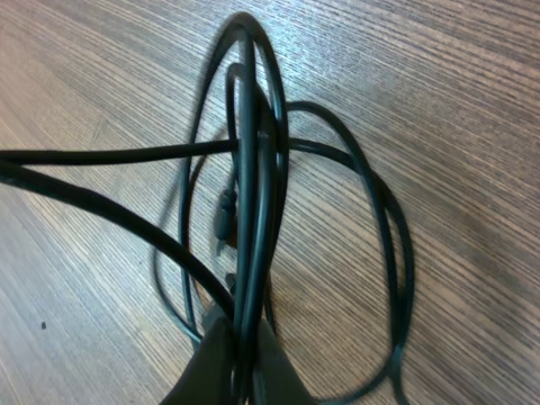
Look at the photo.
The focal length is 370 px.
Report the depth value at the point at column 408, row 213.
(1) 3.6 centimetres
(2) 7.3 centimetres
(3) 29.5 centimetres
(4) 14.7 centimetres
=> 4
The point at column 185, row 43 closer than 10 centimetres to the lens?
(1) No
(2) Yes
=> 1
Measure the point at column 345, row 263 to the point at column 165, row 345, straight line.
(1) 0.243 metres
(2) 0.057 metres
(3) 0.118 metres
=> 3
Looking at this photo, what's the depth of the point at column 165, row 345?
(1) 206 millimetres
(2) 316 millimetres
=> 1
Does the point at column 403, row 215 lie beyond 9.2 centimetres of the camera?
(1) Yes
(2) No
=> 1
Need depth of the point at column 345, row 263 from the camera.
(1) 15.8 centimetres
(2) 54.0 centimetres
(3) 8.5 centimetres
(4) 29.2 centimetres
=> 1
